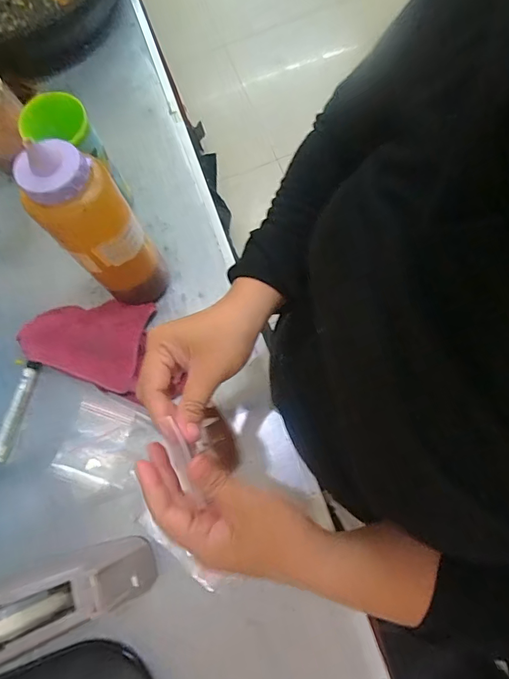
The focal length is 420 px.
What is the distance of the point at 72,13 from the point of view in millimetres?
647

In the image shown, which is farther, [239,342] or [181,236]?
[181,236]

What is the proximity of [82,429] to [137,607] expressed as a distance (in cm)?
21.9

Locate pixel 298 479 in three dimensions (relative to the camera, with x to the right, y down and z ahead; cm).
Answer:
(5.5, 16.9, 50.4)

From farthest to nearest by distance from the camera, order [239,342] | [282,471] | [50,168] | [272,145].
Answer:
[272,145]
[282,471]
[50,168]
[239,342]

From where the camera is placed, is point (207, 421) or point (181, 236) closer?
point (207, 421)

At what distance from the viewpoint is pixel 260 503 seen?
11.76 inches

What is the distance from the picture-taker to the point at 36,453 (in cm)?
56.6

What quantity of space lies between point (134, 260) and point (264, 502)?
32.3cm

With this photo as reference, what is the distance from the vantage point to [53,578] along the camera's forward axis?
46.0 cm

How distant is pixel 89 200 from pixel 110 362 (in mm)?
212

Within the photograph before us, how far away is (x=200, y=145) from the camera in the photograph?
1623mm

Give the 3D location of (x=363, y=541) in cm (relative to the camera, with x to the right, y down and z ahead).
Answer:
(8.2, 14.9, 30.3)

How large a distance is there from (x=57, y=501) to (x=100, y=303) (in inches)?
10.28

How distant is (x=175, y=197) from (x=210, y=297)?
0.167 metres

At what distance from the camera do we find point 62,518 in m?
0.550

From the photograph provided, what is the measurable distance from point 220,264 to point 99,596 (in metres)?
0.397

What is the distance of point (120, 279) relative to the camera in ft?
1.660

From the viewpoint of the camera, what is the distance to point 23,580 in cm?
46.1

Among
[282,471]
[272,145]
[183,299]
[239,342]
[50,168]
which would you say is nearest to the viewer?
[239,342]

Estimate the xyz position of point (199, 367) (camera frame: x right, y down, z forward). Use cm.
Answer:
(-4.0, 2.1, 32.2)

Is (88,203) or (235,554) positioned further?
(88,203)

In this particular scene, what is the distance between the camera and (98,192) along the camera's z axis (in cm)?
40.7
